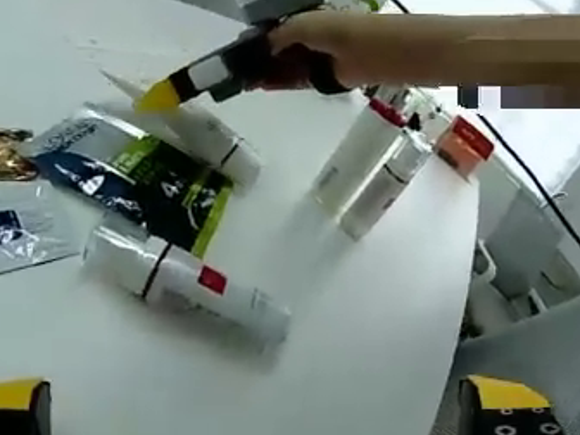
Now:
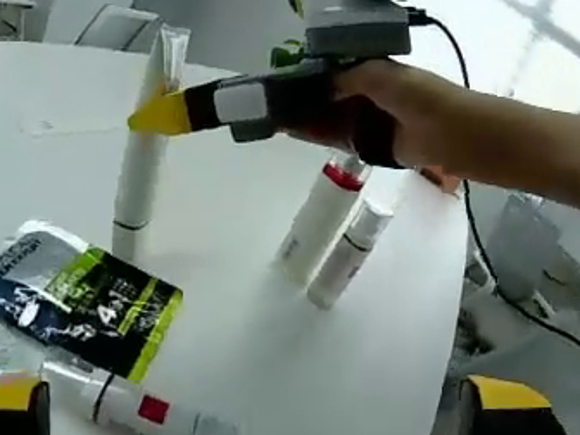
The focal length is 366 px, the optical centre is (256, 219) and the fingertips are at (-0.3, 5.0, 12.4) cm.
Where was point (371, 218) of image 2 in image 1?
[413, 152]
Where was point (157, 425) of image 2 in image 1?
[217, 295]
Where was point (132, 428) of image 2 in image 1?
[187, 299]
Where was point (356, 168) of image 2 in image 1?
[397, 105]
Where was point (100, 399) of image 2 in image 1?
[156, 269]
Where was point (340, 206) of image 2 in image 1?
[382, 139]
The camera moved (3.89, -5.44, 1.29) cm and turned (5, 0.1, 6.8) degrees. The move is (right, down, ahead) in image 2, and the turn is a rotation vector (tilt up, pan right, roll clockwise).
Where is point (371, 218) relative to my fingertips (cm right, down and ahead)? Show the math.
Same point in image 1: (413, 152)
Lens distortion: too large to triangulate
Depth by eye ≈ 33.0 cm
Right of the camera ≈ 10.8 cm
Down from the camera ≈ -0.1 cm
From the fingertips = (right, down, depth) - fingertips = (10.8, -0.1, 33.0) - (-0.3, 5.0, 12.4) = (11.1, -5.1, 20.6) cm
Between the fingers? no
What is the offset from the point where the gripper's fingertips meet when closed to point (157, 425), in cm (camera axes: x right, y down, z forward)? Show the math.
Same point in image 1: (217, 295)
Lens distortion: too large to triangulate
Depth by eye ≈ 17.5 cm
Right of the camera ≈ -5.5 cm
Down from the camera ≈ 11.5 cm
From the fingertips = (right, down, depth) - fingertips = (-5.5, 11.5, 17.5) - (-0.3, 5.0, 12.4) = (-5.2, 6.5, 5.1) cm
Between the fingers? no
